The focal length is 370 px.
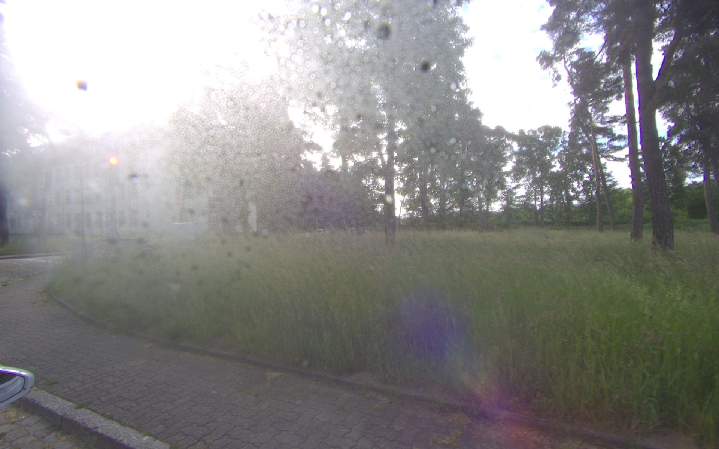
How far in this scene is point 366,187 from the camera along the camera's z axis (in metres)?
20.9

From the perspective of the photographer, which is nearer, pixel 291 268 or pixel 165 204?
pixel 291 268

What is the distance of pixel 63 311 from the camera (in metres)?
6.53

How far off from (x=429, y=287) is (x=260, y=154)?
26226 mm

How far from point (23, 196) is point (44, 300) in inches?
3178

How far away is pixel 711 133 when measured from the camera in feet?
28.7

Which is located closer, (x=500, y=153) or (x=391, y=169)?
(x=391, y=169)

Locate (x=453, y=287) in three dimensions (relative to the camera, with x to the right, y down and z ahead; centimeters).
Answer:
(108, 62, 423)

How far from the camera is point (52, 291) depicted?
322 inches

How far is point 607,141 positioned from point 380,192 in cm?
3971

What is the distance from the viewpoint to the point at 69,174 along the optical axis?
57923 millimetres

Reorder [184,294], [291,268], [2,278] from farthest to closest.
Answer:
[2,278] > [184,294] > [291,268]

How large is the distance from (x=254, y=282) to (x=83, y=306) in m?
3.65

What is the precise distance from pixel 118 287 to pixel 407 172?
16.3 m

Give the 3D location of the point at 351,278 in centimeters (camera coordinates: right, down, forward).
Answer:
(-11, 58, 476)

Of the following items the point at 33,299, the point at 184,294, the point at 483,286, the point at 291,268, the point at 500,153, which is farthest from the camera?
the point at 500,153

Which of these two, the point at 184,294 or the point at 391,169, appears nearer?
the point at 184,294

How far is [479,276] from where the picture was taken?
3.86 metres

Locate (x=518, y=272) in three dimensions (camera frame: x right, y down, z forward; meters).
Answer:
(1.91, 0.48, 4.42)

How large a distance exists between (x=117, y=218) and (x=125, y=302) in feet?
181

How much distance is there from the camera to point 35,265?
1679 cm

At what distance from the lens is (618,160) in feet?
143

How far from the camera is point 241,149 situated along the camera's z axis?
49.7ft
